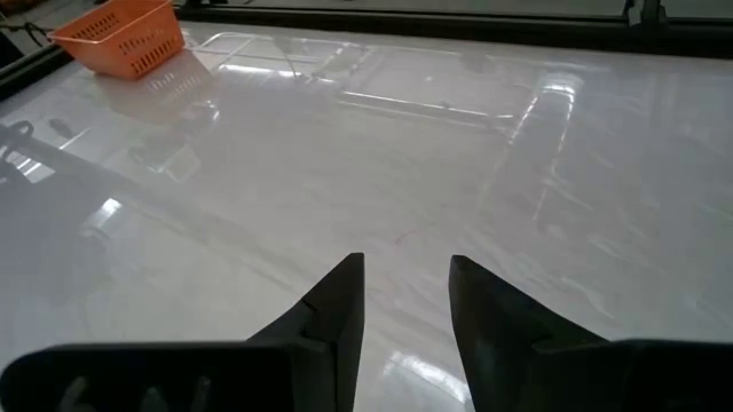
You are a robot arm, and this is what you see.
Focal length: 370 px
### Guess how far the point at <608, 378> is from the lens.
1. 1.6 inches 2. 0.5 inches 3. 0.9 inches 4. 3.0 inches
1.

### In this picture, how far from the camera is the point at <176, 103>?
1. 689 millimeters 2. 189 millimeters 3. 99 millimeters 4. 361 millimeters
4.

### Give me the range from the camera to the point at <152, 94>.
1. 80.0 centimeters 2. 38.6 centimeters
2.

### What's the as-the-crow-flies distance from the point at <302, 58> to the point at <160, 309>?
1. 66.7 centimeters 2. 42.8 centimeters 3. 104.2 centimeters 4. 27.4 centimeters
4.

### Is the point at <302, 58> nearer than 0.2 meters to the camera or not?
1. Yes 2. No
2.

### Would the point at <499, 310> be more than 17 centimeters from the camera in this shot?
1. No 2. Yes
1.

